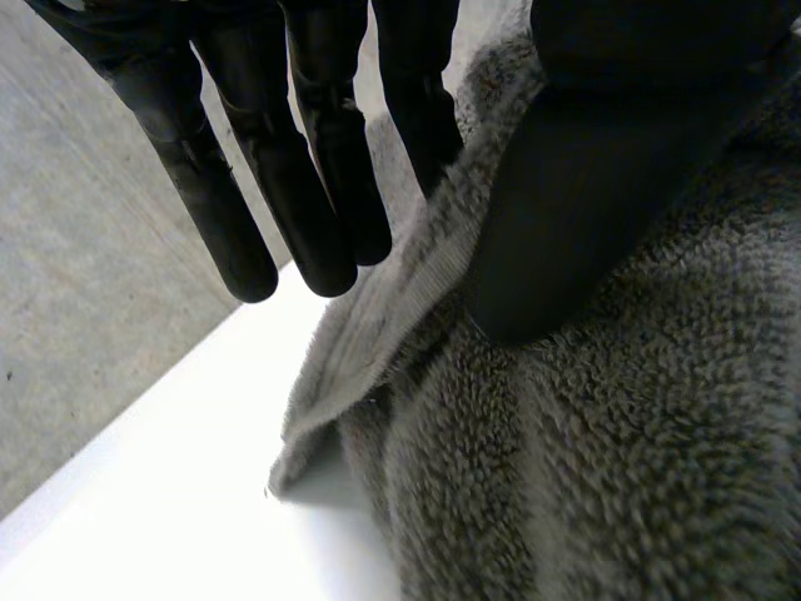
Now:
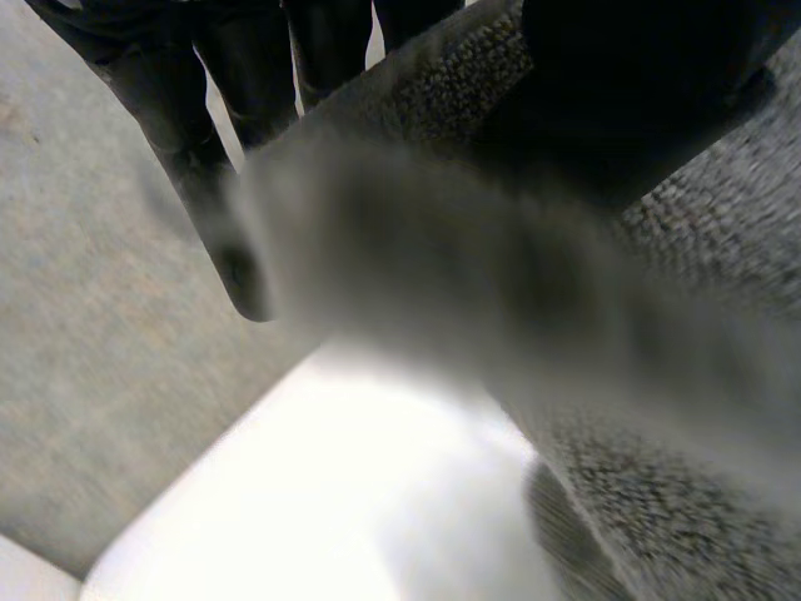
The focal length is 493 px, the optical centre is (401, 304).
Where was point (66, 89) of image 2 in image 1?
out of view
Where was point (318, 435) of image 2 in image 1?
[69, 544]
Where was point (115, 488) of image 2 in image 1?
out of view
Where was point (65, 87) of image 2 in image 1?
out of view
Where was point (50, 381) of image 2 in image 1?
out of view
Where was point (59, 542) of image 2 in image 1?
out of view
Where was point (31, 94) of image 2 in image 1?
out of view
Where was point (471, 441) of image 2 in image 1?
[244, 535]
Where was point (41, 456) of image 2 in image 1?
out of view
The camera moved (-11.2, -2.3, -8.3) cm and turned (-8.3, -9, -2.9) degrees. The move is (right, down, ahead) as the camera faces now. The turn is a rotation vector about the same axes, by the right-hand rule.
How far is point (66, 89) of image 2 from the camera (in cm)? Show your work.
Match in image 1: out of view, so can't triangulate
Depth ≈ 50.5 cm
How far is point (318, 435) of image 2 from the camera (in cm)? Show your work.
Match in image 1: (69, 544)
Lens distortion: small
Corrected for the turn = (69, 544) rotated by (8.3, 9, 2.9) degrees = (177, 432)
Disparity in x = 177 - 318 = -141 px
Pixels from centre = 177 - 401 = -224 px
Depth = (focal length · move right - pixels from centre · move ahead) / disparity = (493 · (-11.2) - (-224) · (-8.3)) / (-141) = (-5521.6 - 1859.2) / (-141) = -7380.8 / (-141) = 52.3 cm
